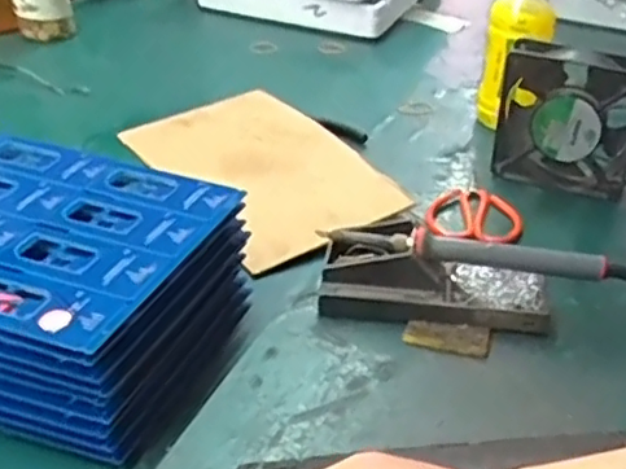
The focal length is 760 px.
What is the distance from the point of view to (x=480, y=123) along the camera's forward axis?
786 mm

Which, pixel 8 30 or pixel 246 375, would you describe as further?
pixel 8 30

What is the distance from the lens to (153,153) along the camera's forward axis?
0.723 metres

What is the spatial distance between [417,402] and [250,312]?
0.464ft

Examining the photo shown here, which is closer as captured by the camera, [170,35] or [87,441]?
[87,441]

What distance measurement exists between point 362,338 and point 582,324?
16.5 cm

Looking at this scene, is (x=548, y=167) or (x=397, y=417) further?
(x=548, y=167)

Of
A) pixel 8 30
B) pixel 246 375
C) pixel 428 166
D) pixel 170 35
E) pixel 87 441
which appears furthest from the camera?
pixel 170 35

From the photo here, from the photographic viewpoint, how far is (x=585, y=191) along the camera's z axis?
668 mm

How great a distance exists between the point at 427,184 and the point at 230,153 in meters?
0.180

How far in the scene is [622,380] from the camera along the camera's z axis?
1.578 feet

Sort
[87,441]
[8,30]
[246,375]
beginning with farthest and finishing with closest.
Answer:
[8,30], [246,375], [87,441]

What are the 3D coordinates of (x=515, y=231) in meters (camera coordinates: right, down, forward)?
(0.166, -0.003, 0.611)

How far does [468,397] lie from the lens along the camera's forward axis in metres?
0.466

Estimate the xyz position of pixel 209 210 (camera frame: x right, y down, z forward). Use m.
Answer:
(-0.064, -0.014, 0.499)

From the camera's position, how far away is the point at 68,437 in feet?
1.403

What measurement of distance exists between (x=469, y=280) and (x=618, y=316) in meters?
0.112

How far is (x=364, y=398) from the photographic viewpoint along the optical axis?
0.470m

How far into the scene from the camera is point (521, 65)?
63.9 centimetres

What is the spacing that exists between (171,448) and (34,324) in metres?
0.100

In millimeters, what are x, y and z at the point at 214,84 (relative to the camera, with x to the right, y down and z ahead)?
(-134, -210, 1124)

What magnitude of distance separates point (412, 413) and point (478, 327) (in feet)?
0.294

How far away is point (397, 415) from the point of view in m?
0.459
